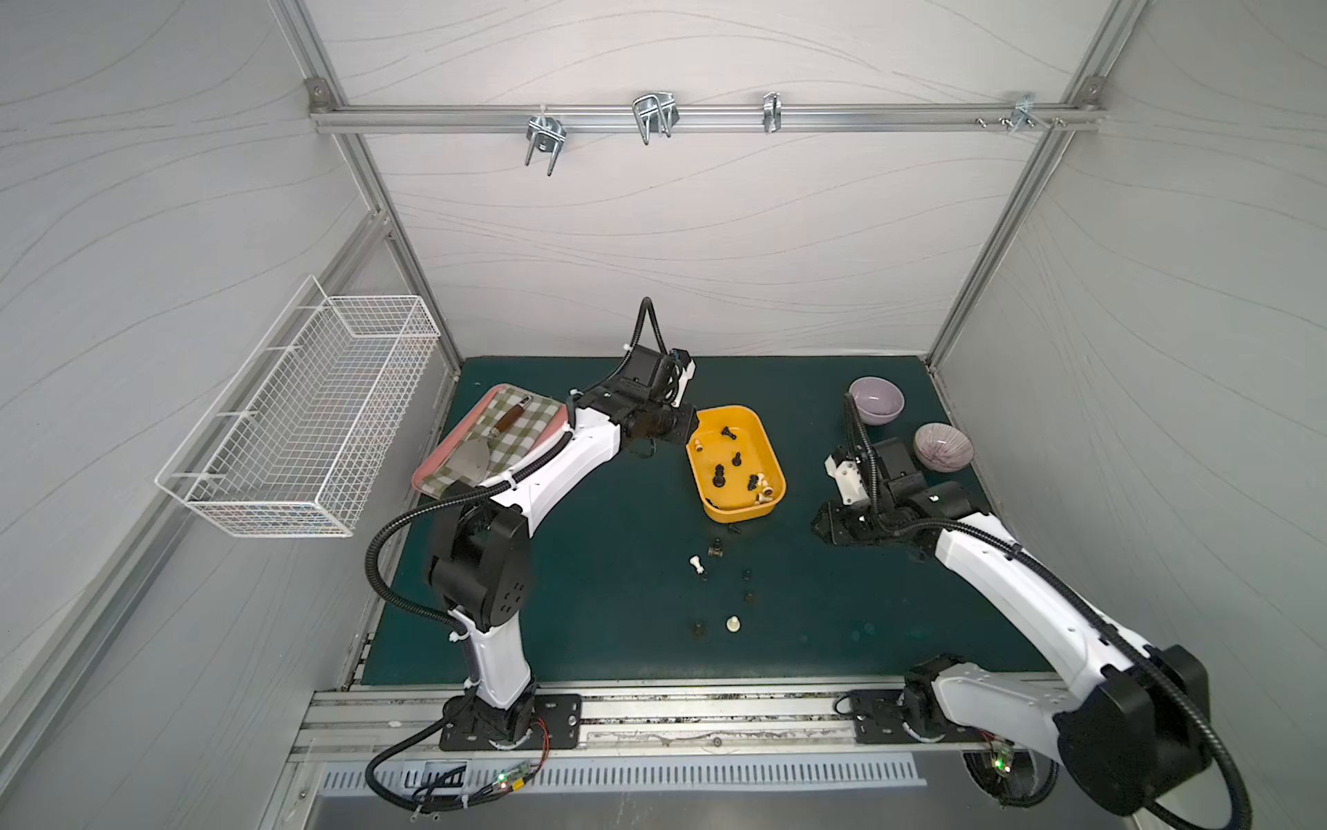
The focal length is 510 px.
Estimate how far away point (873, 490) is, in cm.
64.2
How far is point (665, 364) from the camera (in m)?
0.711
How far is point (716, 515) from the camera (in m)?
0.930
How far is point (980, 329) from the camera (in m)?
1.109
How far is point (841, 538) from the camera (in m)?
0.725
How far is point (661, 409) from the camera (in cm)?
77.4
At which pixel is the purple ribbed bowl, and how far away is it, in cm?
(941, 447), 105.5 cm
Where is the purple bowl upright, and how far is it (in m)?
(877, 402), 1.120 m
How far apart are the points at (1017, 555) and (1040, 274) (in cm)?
66.2
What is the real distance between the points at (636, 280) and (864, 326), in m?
0.548
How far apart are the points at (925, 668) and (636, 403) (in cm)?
52.5
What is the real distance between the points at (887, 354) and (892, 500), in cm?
72.4
